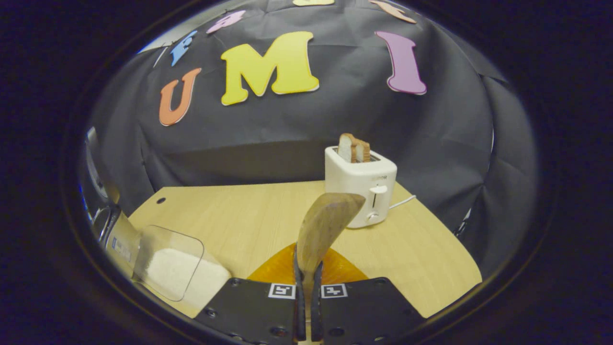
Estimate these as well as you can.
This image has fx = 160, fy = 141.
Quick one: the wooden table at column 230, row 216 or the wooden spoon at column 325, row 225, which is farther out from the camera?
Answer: wooden table
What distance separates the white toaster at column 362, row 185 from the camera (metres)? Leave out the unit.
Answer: 0.285
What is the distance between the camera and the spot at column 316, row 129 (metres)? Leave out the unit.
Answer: 0.461
